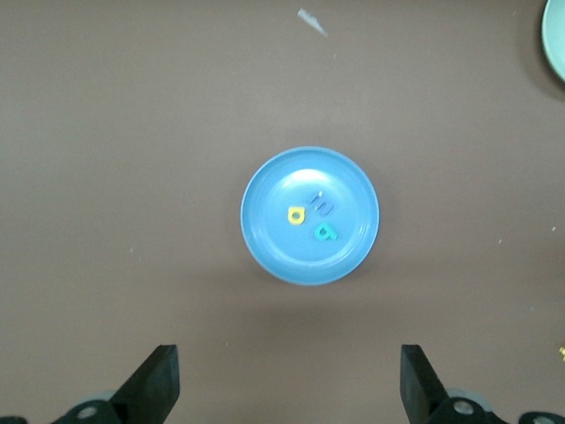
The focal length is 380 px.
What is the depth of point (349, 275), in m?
0.569
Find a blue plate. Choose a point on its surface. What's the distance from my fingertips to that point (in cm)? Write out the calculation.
Where the fingertips would meet: pixel (291, 353), depth ≈ 16.4 cm
Blue plate: pixel (282, 254), depth ≈ 55.4 cm
Ahead = object depth - fingertip depth = 55.4 - 16.4 = 39.0 cm
Right of the fingertips ≈ -3.8 cm
Down from the fingertips ≈ 0.2 cm
Straight-line distance = √(ahead² + right² + down²) = √(39.0² + (-3.8)² + 0.2²) = 39.2 cm
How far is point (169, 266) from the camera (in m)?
0.565
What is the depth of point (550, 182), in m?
0.562
